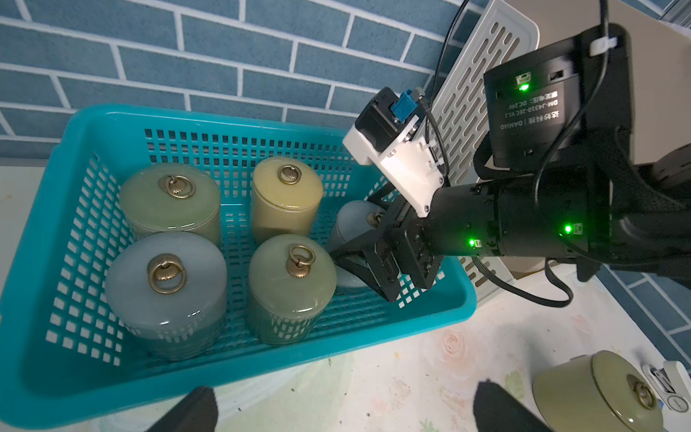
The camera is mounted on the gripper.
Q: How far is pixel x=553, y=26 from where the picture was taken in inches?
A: 11.3 inches
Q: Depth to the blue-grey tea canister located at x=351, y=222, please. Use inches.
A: 11.4 inches
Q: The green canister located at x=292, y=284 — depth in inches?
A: 9.0 inches
